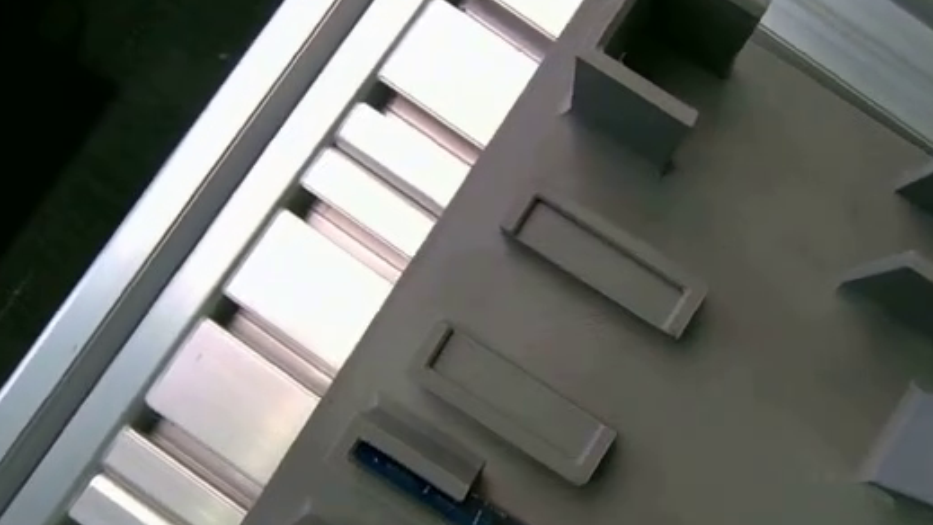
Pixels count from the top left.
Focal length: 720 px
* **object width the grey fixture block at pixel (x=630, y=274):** 1.7 centimetres
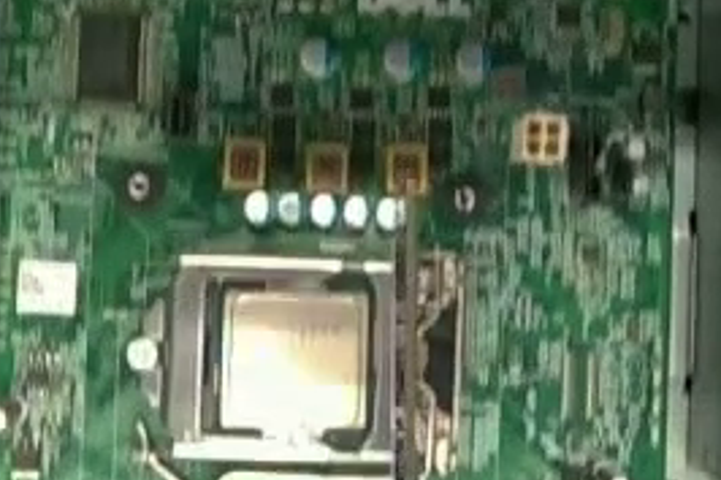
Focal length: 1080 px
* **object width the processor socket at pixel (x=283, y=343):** 5.1 centimetres
